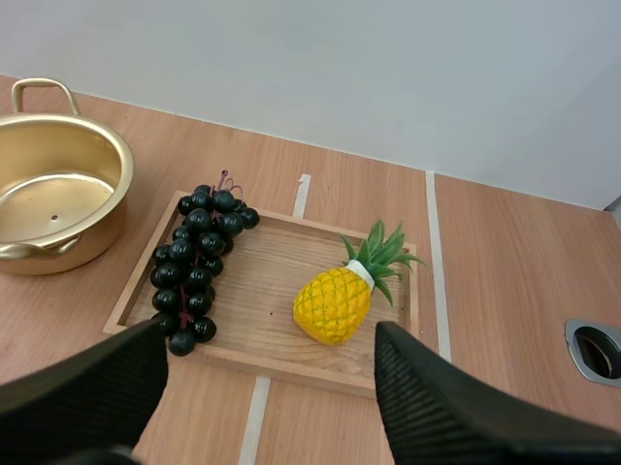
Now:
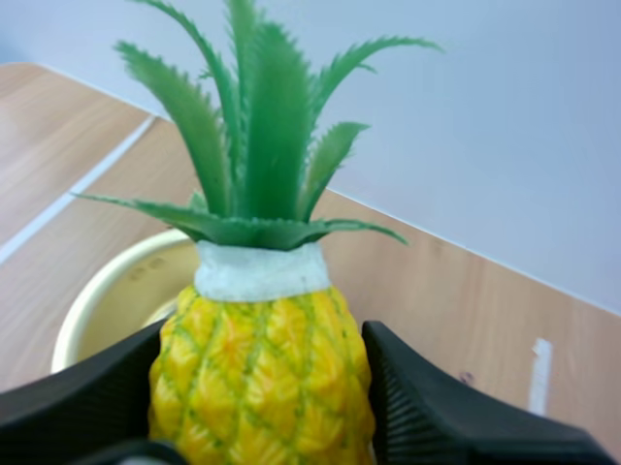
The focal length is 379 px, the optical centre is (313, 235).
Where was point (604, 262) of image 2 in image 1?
[320, 107]
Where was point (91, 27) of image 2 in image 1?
out of view
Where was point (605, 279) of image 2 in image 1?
[328, 122]
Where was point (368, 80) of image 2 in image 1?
out of view
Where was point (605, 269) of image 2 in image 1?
[324, 114]
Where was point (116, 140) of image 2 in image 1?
out of view
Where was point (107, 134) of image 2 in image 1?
out of view
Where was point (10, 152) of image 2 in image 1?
out of view
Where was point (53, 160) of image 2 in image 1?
out of view
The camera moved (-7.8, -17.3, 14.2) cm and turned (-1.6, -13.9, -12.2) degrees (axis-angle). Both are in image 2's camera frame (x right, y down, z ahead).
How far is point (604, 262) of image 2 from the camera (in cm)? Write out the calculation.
Match in image 1: (320, 107)
Lens distortion: small
Corrected for the turn = (320, 107) rotated by (1.6, 13.9, 12.2) degrees = (444, 104)
Shift in x = 444 − 604 = -160 px
Pixels from centre = 444 − 313 = 131 px
Depth = (focal length × move right − pixels from centre × move ahead) / shift = (379 × (-7.8) − 131 × 14.2) / (-160) = (-2956.2 − 1860.2) / (-160) = -4816.4 / (-160) = 30.1 cm
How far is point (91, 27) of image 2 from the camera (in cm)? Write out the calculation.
Match in image 1: out of view, so can't triangulate
Depth ≈ 40.9 cm
